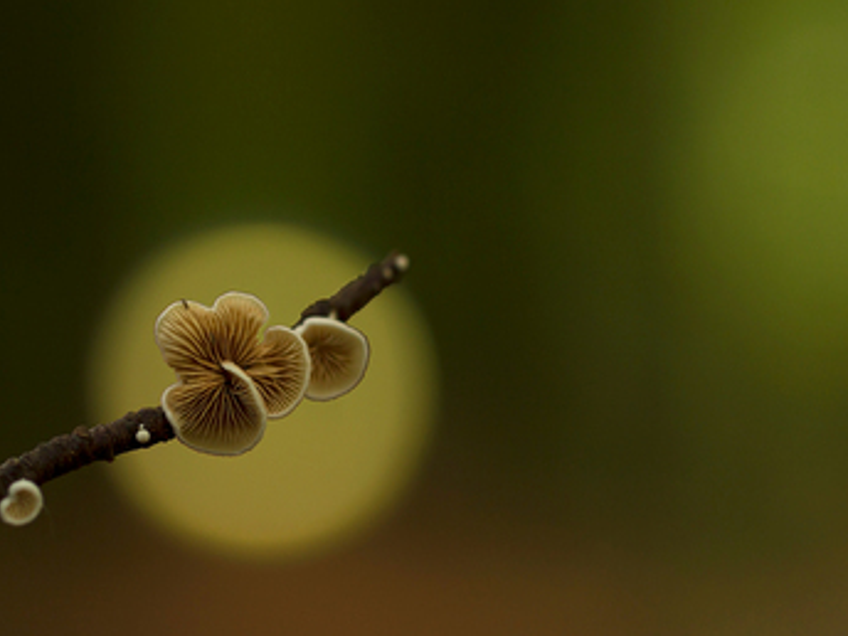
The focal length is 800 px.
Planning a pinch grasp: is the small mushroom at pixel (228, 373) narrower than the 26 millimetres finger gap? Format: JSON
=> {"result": true}
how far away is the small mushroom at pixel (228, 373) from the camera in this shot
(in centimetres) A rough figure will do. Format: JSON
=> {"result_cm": 8}
